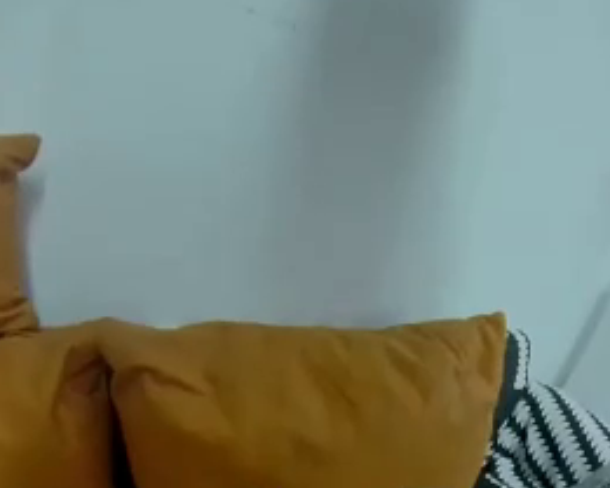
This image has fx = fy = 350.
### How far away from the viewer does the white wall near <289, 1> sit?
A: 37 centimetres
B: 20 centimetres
A

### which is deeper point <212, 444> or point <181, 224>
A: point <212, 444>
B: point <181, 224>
B

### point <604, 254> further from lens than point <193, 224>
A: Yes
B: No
A

